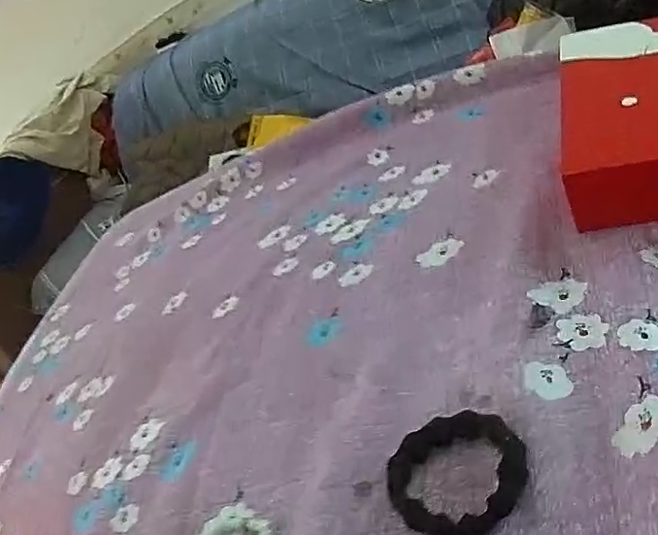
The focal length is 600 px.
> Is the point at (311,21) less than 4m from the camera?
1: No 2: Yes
2
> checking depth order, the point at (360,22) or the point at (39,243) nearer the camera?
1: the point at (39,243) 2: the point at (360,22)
2
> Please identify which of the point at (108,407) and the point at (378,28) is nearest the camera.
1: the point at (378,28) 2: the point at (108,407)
2
